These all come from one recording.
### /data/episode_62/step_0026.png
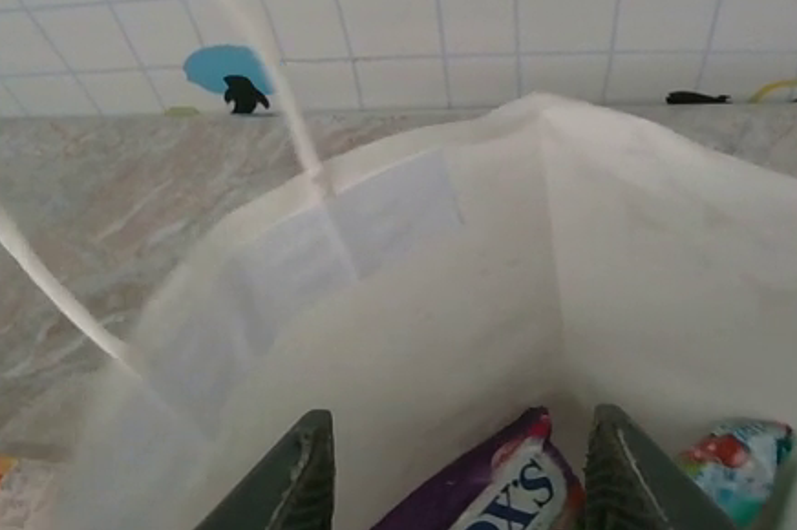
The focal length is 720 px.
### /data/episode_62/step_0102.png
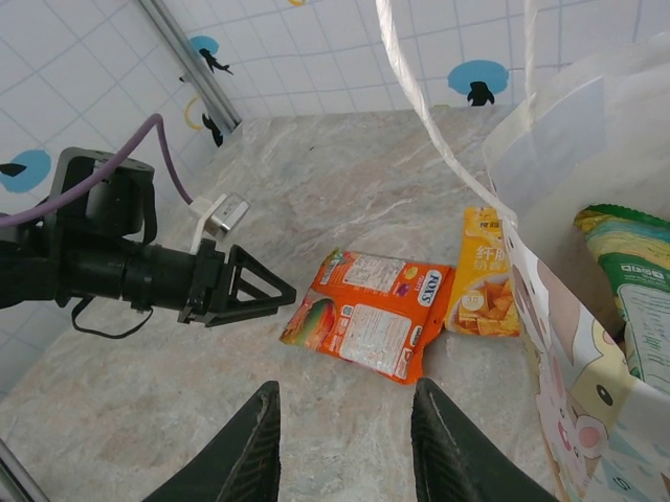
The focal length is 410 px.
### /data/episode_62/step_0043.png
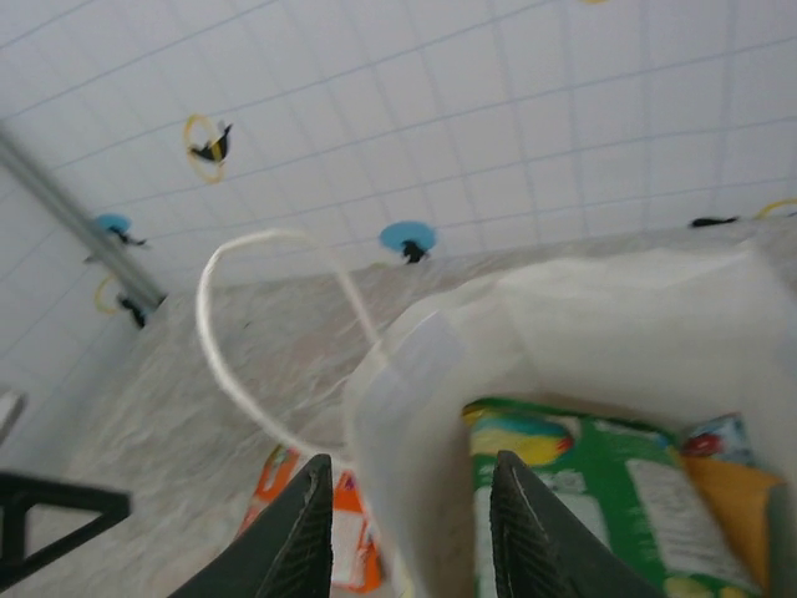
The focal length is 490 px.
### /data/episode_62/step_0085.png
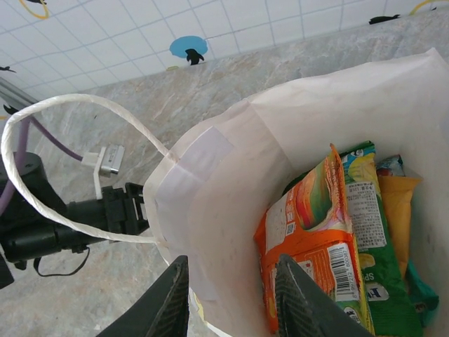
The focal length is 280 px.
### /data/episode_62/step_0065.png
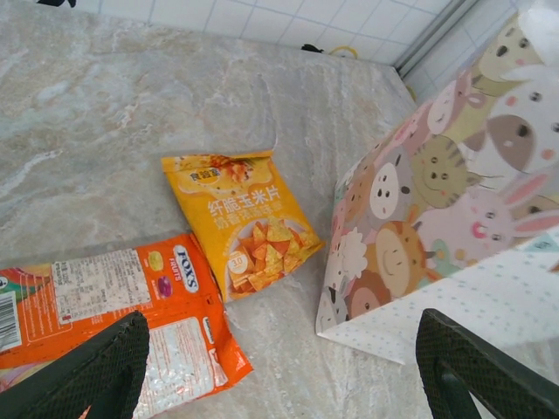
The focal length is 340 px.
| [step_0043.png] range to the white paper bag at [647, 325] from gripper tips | 199 mm |
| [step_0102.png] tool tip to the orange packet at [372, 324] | 322 mm |
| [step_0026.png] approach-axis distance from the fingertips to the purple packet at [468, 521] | 151 mm |
